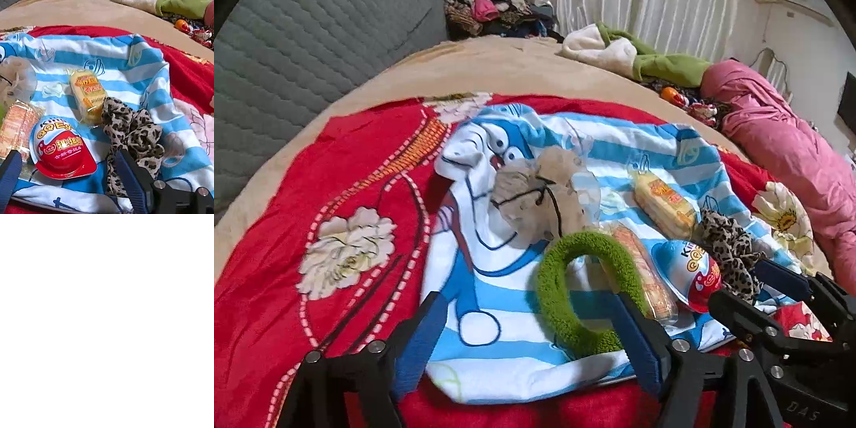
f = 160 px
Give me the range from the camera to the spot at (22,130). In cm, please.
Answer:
About 15.0 centimetres.
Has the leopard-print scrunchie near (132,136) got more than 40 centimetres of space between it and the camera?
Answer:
No.
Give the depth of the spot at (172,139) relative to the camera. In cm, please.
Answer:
About 15.2 centimetres.
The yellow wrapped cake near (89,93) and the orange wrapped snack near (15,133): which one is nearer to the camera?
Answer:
The orange wrapped snack.
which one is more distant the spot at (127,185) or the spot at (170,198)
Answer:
The spot at (127,185).
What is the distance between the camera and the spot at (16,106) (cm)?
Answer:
About 16.9 centimetres.
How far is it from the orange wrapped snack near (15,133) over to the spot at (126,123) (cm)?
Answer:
About 11.1 centimetres.
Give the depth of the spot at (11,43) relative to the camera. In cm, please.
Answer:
About 24.2 centimetres.
